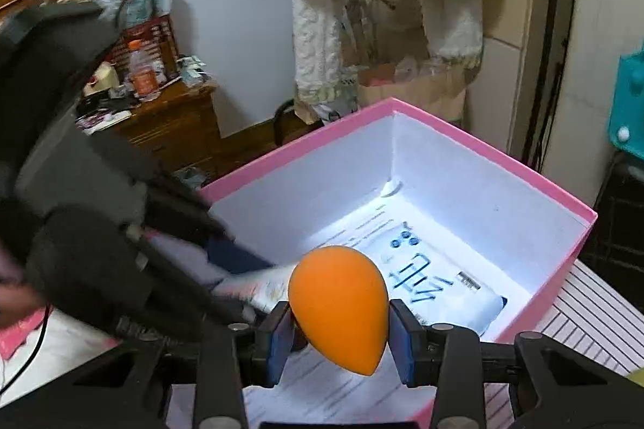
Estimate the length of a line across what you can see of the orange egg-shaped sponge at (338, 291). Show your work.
Physical size: about 4.5 cm
Edge pixels: (338, 246), (338, 364)
Size in pixels = 364 - 246 = 118 px
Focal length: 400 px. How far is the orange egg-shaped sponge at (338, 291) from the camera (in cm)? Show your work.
Depth = focal length * physical size / size in pixels = 400 * 4.5 / 118 = 15.3 cm
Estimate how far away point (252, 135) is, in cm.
156.6
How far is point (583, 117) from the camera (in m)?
0.838
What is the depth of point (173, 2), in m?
1.089
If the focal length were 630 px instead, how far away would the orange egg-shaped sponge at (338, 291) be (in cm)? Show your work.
Depth = focal length * physical size / size in pixels = 630 * 4.5 / 118 = 24.0 cm
